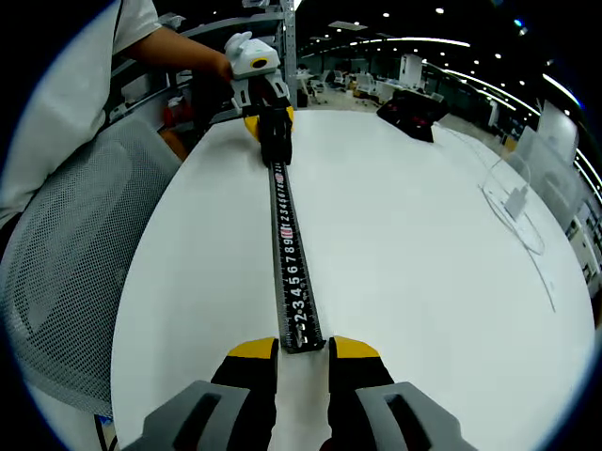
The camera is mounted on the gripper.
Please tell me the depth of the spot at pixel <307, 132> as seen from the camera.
38.0 centimeters
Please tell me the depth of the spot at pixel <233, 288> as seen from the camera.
15.5 centimeters
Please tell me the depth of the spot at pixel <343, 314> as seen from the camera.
14.3 centimeters
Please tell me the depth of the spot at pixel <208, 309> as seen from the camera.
14.2 centimeters
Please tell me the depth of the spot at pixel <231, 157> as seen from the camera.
31.3 centimeters
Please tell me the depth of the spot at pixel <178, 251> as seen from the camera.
17.9 centimeters
